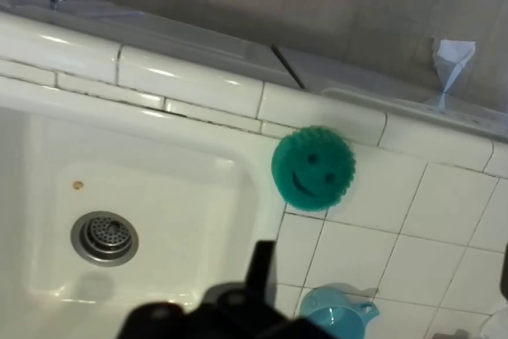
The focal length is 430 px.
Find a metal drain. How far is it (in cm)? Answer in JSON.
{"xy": [102, 233], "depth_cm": 75.1}
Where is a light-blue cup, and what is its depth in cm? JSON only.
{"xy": [342, 317], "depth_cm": 59.1}
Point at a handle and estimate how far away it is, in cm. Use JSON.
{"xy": [368, 311], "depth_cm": 57.9}
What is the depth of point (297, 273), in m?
0.61
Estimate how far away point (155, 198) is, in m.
0.73
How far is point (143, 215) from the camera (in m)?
0.74
